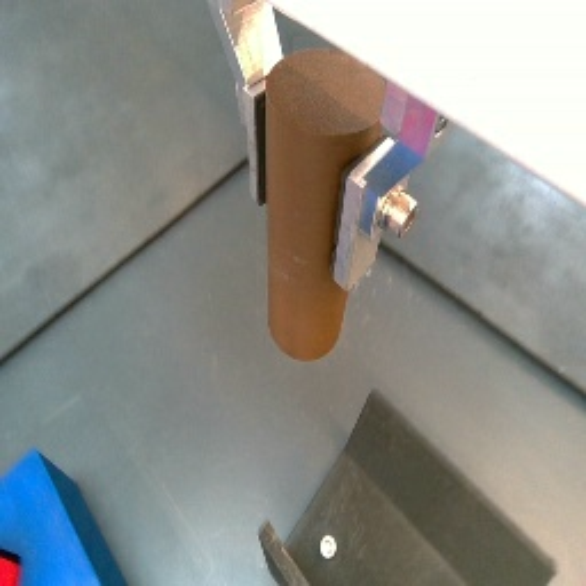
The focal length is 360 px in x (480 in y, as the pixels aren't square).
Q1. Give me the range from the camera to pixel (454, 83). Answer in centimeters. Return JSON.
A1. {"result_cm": 6.7}

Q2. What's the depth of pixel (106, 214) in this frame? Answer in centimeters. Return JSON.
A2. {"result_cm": 34.6}

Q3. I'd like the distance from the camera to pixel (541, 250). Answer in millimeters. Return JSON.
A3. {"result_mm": 279}

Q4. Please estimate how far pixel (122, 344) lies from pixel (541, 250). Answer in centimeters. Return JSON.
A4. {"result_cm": 35.1}

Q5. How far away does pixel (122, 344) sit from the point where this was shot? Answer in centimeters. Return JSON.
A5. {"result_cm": 31.3}

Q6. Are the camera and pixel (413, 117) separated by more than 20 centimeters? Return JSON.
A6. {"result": false}

